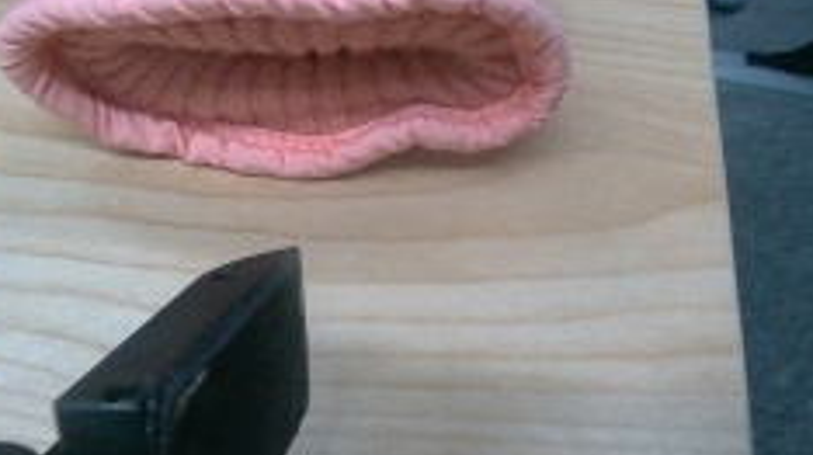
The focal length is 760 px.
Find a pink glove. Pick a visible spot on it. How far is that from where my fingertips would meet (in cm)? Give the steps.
Where the fingertips would meet: pixel (579, 303), depth: about 11.2 cm
Pink glove: pixel (279, 22), depth: about 13.0 cm
Ahead = object depth - fingertip depth = 13.0 - 11.2 = 1.8 cm
Right of the fingertips: about -5.0 cm
Down from the fingertips: about -4.7 cm
Straight-line distance = sqrt(ahead^2 + right^2 + down^2) = sqrt(1.8^2 + (-5.0)^2 + (-4.7)^2) = 7.1 cm
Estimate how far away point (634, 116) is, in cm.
18.2
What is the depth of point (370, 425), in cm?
12.4
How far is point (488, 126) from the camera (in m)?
0.155
